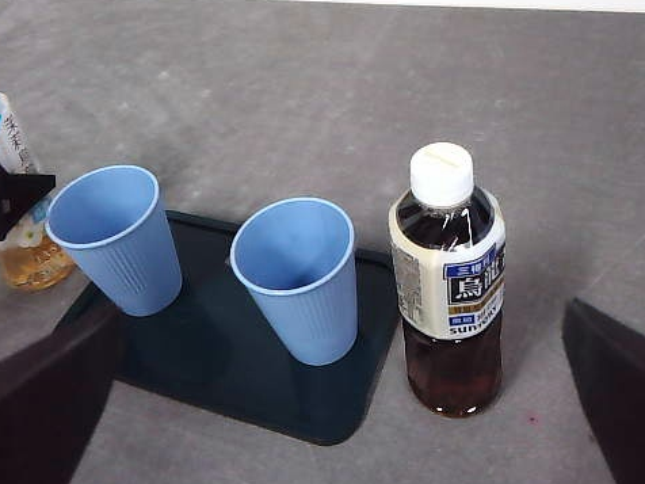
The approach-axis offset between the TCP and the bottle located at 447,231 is 16.8 cm.
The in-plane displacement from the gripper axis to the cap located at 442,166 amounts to 4.8 cm to the right and 3.1 cm down.
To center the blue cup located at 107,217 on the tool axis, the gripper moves 19.0 cm to the left and 14.0 cm down.
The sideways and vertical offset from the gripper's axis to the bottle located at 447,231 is 5.2 cm to the right and 6.4 cm down.
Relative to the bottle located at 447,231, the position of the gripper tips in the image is lower.
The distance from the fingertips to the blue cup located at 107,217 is 41.8 cm.
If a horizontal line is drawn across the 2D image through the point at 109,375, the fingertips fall above it.
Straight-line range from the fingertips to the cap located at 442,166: 18.2 cm.
